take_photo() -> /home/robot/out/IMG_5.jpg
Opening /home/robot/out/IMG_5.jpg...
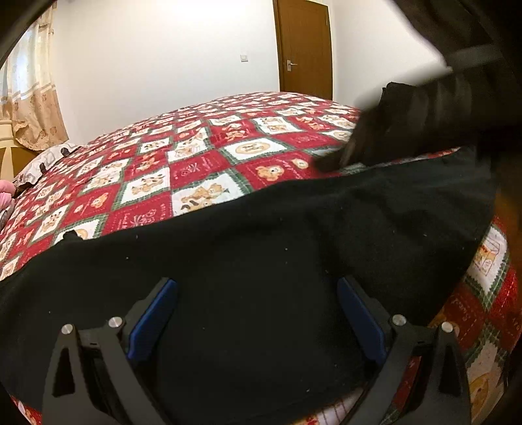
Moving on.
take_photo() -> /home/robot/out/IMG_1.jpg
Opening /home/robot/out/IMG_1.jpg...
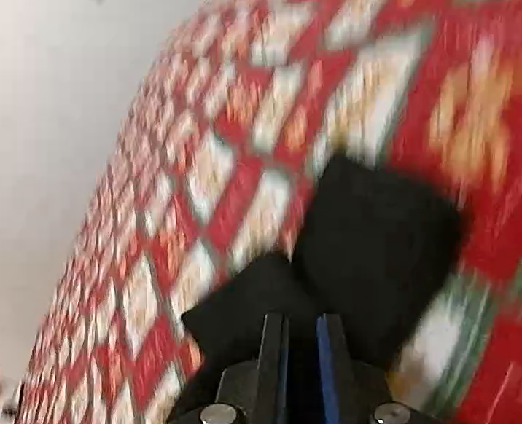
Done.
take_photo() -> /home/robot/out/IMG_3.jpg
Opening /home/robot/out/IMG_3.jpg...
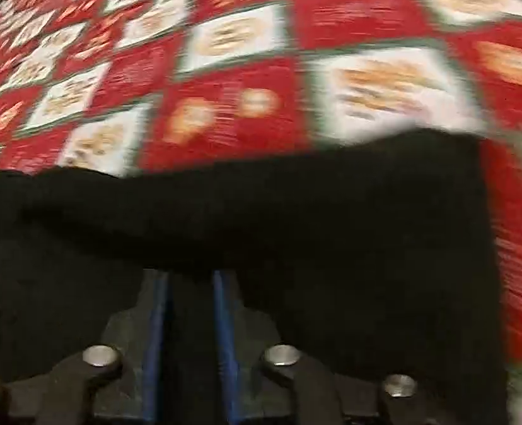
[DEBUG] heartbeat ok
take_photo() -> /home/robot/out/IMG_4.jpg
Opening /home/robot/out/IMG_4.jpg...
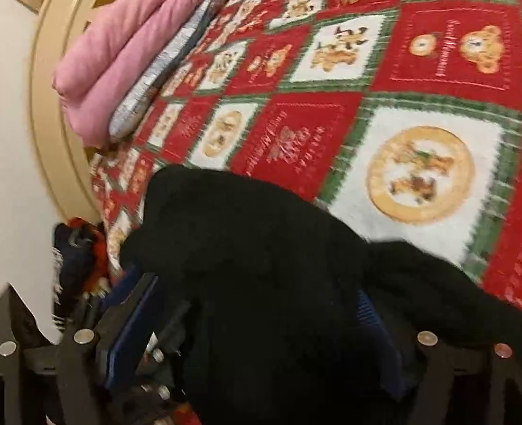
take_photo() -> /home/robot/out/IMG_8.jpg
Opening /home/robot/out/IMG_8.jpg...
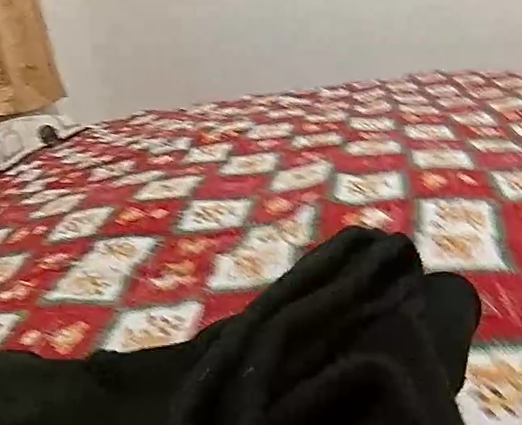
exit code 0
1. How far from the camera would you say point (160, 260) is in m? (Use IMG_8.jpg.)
0.518
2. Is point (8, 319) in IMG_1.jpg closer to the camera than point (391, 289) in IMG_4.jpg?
No
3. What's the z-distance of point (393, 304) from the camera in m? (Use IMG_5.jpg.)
0.091
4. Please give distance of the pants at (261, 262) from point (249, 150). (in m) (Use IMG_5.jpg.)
0.213
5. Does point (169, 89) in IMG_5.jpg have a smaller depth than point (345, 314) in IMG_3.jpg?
No
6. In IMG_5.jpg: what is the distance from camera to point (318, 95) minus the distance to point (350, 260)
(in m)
2.170
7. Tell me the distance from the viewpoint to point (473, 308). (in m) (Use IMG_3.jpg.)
0.108
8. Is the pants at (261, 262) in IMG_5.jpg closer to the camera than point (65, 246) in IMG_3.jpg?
Yes
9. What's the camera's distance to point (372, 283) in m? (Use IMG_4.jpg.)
0.114
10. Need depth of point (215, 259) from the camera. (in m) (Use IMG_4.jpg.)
0.178
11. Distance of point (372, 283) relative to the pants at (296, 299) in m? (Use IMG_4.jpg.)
0.037
